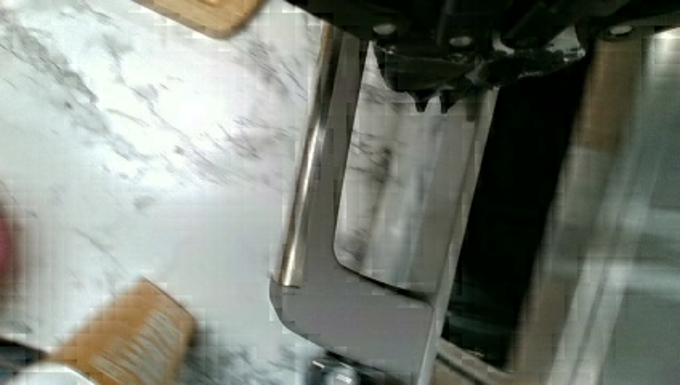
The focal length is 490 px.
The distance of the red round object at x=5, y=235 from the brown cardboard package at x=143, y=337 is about fifteen centimetres.
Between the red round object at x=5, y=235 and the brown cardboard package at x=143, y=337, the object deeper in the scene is the red round object.
